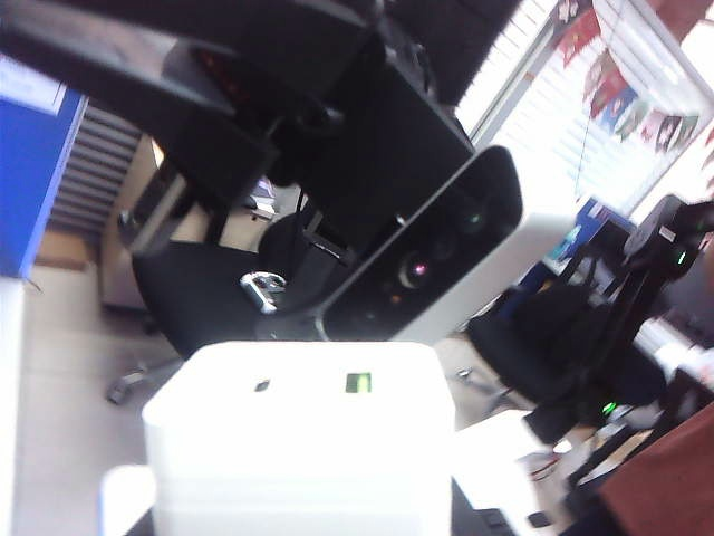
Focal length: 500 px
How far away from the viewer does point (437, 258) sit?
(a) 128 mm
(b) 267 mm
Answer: a
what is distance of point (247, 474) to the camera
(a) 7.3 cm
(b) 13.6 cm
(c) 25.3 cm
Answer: a
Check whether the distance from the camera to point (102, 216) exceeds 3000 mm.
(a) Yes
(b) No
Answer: b
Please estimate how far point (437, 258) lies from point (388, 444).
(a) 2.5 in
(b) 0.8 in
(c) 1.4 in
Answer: a
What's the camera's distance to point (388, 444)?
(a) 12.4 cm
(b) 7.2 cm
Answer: b
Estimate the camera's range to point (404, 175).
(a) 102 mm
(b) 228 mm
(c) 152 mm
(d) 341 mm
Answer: c
